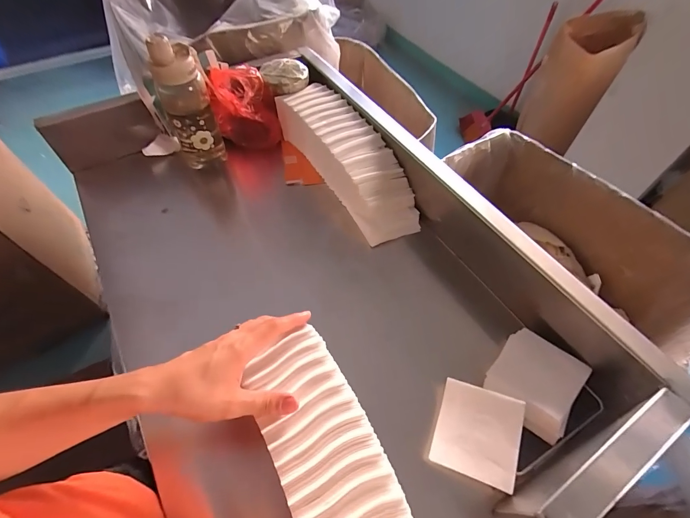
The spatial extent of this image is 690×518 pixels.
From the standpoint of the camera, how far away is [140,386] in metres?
0.306

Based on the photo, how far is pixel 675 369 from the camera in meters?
0.368

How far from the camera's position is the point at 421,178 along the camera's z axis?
0.567 meters

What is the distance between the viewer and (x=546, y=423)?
38.9 cm

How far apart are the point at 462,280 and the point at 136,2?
122.8 cm

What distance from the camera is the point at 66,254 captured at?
4.105 feet

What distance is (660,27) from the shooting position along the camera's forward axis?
1095 mm

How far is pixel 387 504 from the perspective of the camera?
30.5cm

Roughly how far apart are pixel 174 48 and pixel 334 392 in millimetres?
574

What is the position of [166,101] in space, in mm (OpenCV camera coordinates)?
(-326, -287, 634)

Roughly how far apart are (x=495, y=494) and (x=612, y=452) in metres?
0.131

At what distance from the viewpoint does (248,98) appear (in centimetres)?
63.9

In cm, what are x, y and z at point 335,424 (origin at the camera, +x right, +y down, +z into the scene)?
(-0.9, 16.3, 34.1)

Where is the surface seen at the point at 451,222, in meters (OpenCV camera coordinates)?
(0.177, -0.061, 0.574)

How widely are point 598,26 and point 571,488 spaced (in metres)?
1.785

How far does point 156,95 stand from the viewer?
595 millimetres

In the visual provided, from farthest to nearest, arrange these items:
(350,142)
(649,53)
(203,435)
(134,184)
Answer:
(649,53)
(134,184)
(350,142)
(203,435)

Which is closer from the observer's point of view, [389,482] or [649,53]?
[389,482]

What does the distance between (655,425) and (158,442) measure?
58.0 cm

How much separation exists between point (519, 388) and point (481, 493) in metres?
0.125

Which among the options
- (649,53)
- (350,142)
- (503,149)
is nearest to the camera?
(350,142)

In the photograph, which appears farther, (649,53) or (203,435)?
(649,53)

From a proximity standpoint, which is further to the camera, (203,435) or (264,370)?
(203,435)
